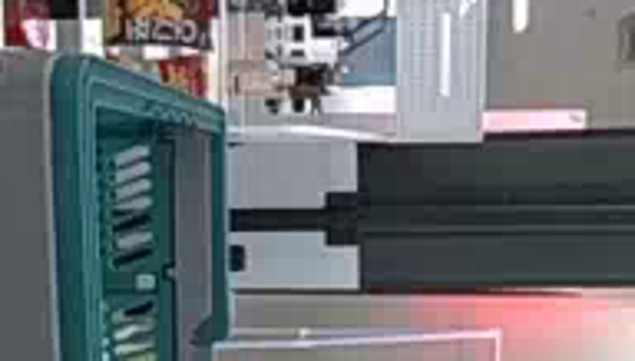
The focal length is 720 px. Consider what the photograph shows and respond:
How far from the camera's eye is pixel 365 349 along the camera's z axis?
7.340 ft

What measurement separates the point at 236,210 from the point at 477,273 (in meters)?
0.541

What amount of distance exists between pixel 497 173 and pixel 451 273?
0.769ft

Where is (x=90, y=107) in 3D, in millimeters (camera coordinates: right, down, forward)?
(-85, -27, 267)

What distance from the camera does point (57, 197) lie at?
25.7 cm

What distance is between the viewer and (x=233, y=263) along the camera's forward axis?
1769mm

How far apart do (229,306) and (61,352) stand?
293mm

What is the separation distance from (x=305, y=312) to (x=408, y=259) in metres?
0.798

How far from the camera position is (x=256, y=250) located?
2295 millimetres

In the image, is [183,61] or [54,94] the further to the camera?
[183,61]

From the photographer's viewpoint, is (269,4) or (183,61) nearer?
(269,4)

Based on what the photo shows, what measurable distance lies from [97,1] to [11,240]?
1398 millimetres

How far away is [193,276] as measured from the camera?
541mm

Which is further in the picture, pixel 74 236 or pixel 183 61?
pixel 183 61

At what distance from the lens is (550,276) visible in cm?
157.0

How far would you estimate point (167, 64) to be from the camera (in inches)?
62.22

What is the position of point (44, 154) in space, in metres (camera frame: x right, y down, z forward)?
(-0.098, -0.009, 0.253)

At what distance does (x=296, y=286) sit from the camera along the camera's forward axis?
2290mm

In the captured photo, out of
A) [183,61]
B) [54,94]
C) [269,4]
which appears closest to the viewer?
[54,94]

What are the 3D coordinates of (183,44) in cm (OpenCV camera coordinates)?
(-29.4, -29.2, 158.2)

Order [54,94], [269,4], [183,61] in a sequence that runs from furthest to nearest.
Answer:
1. [183,61]
2. [269,4]
3. [54,94]

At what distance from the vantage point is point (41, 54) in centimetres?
26.1

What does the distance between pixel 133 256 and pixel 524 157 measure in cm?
116.5
